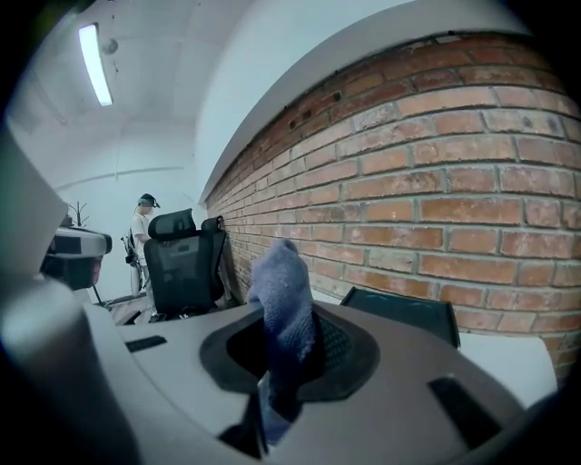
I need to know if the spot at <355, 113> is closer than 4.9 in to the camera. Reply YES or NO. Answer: NO
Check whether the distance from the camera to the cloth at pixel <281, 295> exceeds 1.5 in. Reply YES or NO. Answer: YES
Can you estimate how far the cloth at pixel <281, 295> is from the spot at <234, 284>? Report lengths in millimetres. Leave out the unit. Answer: 1664
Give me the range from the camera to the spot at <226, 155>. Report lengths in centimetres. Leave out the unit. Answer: 71
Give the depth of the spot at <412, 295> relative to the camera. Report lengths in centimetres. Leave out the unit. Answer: 25
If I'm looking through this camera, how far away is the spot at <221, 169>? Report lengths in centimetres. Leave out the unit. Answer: 90
